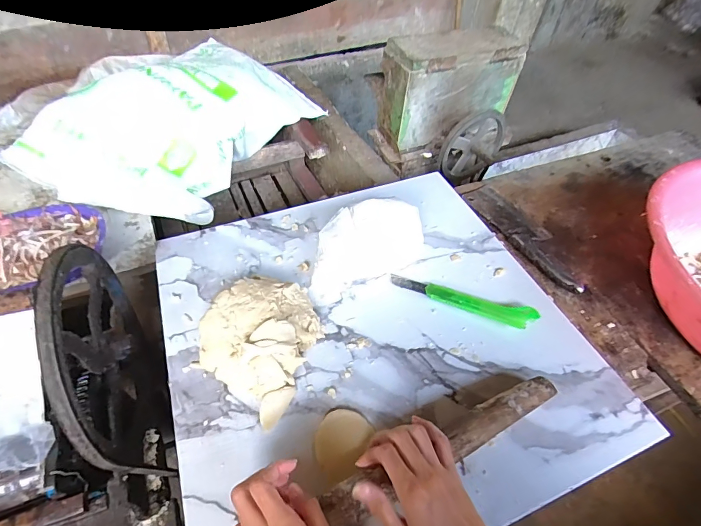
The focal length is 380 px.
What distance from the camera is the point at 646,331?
509 mm

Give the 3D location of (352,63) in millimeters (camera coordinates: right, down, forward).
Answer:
(8, -835, 1600)

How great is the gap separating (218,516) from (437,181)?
1.865 feet

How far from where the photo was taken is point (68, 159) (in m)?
0.835

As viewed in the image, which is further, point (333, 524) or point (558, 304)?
point (558, 304)

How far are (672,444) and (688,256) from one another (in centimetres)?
95.0

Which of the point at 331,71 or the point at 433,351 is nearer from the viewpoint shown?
the point at 433,351

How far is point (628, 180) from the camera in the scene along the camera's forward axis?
722mm

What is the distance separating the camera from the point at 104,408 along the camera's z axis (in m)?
0.445

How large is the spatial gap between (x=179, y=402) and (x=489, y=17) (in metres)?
1.863

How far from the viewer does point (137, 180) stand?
88.7 centimetres

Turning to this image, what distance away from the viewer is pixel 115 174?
2.862ft

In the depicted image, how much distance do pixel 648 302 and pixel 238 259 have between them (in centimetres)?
58.9

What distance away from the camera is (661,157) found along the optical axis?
773 mm

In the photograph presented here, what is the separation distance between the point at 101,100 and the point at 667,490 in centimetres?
189.7

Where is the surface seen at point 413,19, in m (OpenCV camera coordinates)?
(0.273, -1.061, 1.673)

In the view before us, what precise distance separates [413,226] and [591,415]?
1.015 feet

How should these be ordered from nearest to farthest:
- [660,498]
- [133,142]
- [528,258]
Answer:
[528,258], [133,142], [660,498]

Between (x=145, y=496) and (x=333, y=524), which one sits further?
(x=145, y=496)

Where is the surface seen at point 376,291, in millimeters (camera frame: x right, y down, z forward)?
(36, 39, 530)

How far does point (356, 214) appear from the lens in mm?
525

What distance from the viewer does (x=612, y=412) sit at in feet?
1.420

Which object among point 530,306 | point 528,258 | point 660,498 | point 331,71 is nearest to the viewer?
point 530,306
